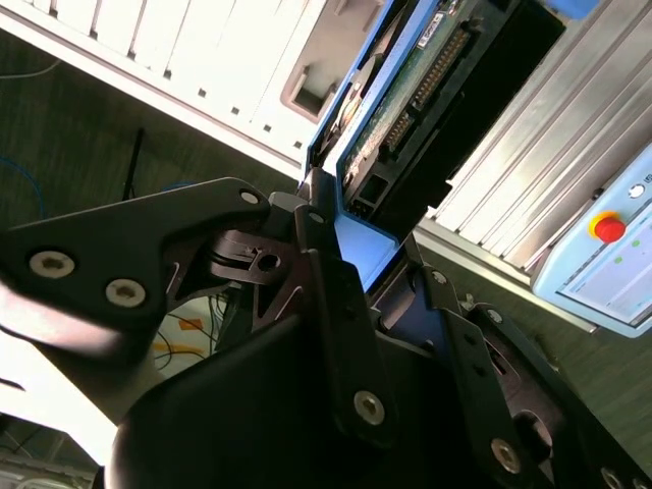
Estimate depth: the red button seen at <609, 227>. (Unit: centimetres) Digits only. 46.0
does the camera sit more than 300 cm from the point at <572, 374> No.
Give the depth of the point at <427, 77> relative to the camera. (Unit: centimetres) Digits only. 11.3
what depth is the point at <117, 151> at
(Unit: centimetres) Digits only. 132.7
